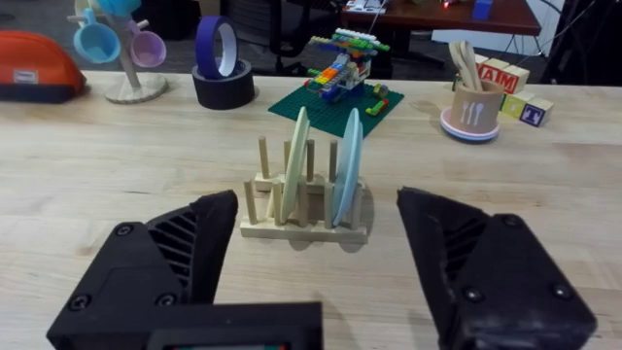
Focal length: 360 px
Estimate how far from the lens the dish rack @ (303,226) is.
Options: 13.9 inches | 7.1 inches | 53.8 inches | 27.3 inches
13.9 inches
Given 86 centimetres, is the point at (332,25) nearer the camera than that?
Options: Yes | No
No
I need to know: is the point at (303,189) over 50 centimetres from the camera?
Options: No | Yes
No
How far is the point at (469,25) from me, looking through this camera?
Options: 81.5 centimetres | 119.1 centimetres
119.1 centimetres
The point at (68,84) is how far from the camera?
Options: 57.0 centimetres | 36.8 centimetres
57.0 centimetres
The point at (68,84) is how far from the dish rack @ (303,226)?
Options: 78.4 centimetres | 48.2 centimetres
48.2 centimetres
